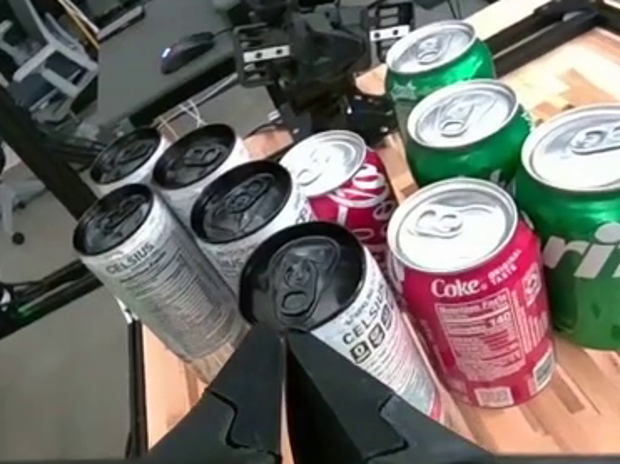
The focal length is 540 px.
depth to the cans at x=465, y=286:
23.3 cm
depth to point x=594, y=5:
78.7 cm
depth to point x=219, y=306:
33.1 cm
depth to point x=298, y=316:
20.2 cm
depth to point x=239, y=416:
6.6 cm
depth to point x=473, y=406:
30.5 cm
